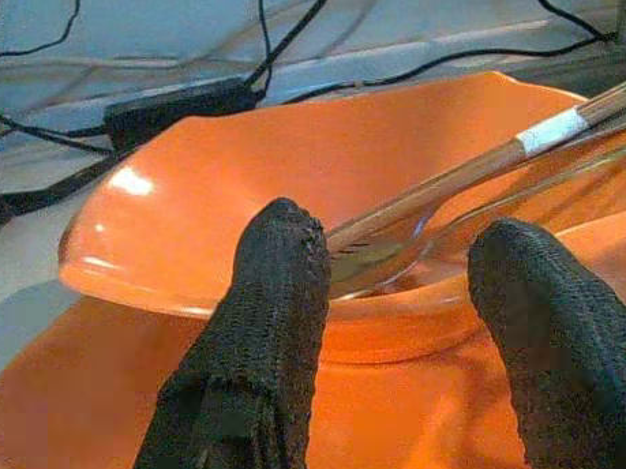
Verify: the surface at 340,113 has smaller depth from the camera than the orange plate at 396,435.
no
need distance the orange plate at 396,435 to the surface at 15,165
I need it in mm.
about 452mm
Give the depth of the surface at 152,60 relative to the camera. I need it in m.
about 0.521m
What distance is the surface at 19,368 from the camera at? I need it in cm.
about 17.9cm
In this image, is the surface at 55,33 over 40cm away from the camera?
yes
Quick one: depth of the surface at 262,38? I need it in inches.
about 20.6in
